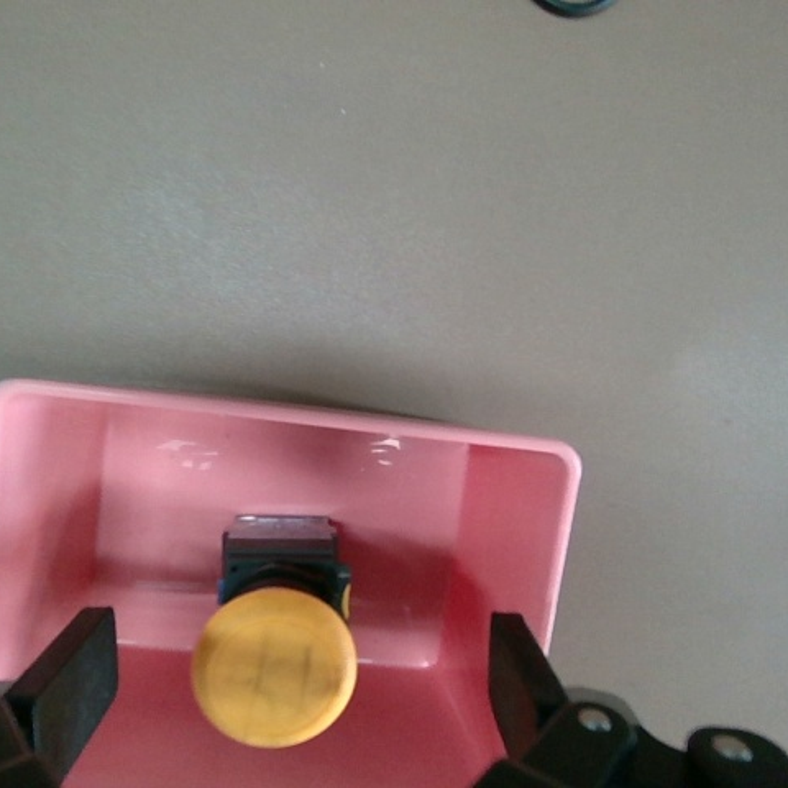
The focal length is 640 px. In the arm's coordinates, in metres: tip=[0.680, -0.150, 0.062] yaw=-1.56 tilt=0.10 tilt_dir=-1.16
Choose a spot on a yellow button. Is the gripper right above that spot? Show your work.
Yellow button: pixel (273, 668)
Where the gripper would land: (308, 627)
Gap right in the image ~ -0.009 m
Gap up in the image ~ -0.004 m
Image right, in the arm's axes = (cos(yaw), sin(yaw)) = (cos(-1.56), sin(-1.56)) = (0.011, -1.000)
Image up, in the arm's axes = (-sin(yaw), cos(yaw)) = (1.000, 0.011)
Move = gap right * image right + gap up * image up = -0.009 * (0.011, -1.000) + (-0.004) * (1.000, 0.011) = (-0.004, 0.009) m
Goal = tip + move = (0.680, -0.150) + (-0.004, 0.009) = (0.676, -0.141) m
Length of the move = sqrt((-0.004)**2 + 0.009**2) = 0.010 m
Lined up (within 0.02 m)? 0.010 < 0.02, so yes
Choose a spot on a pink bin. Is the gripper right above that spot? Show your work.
Pink bin: pixel (150, 475)
Where the gripper would land: (308, 627)
Gap right in the image ~ -0.053 m
Gap up in the image ~ 0.028 m
Image right, in the arm's axes = (cos(yaw), sin(yaw)) = (cos(-1.56), sin(-1.56)) = (0.011, -1.000)
Image up, in the arm's axes = (-sin(yaw), cos(yaw)) = (1.000, 0.011)
Move = gap right * image right + gap up * image up = -0.053 * (0.011, -1.000) + 0.028 * (1.000, 0.011) = (0.027, 0.053) m
Goal = tip + move = (0.680, -0.150) + (0.027, 0.053) = (0.707, -0.097) m
Length of the move = sqrt(0.027**2 + 0.053**2) = 0.059 m
Lined up (within 0.02 m)? 0.059 >= 0.02, so no
